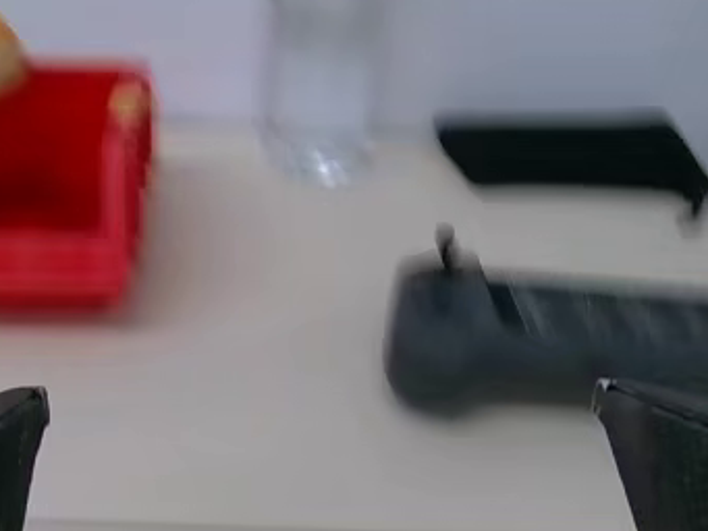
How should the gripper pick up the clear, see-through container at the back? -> Gently, by its sides, without squeezing hard.
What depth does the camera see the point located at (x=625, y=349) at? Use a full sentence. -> The depth of the point located at (x=625, y=349) is 37 cm.
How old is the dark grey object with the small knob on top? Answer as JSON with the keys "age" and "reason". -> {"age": null, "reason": "A photo can't show how old it is."}
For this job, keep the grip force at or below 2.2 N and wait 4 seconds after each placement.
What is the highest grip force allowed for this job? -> 2.2 N
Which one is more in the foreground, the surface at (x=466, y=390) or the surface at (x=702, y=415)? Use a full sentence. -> Weighing the surface at (x=466, y=390) against the surface at (x=702, y=415) for camera distance, the nearer is the surface at (x=702, y=415).
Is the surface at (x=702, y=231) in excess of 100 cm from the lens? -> No
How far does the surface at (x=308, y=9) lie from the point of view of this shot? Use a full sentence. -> The surface at (x=308, y=9) lies at roughly 56 cm from the camera.
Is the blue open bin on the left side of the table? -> The bin on the left is red.
